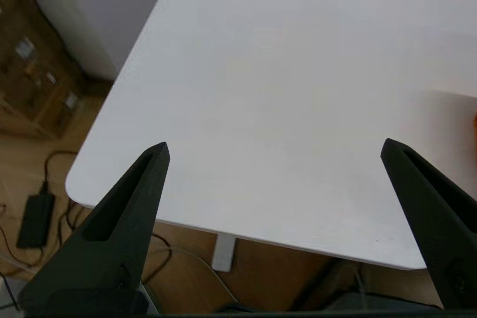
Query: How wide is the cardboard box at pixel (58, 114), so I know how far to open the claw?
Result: It measures about 111 mm.
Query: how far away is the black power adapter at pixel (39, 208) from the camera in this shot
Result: That's 1018 mm.
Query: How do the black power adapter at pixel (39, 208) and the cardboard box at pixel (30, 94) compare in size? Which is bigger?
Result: I think the black power adapter.
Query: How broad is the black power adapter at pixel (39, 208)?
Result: I'd say 100 mm.
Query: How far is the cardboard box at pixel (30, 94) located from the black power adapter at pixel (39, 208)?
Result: It comes to 403 mm.
